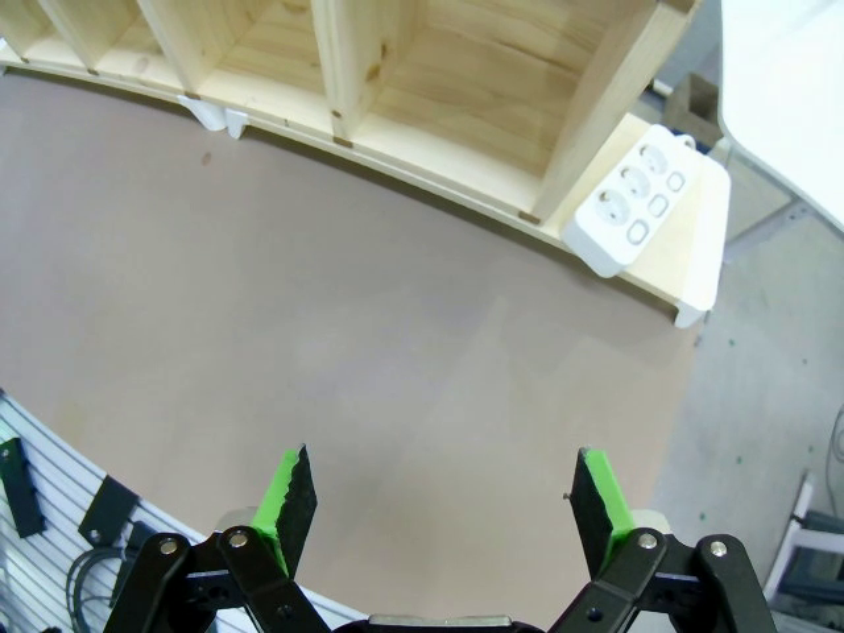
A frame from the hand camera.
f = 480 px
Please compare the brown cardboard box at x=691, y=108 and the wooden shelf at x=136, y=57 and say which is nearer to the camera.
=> The wooden shelf.
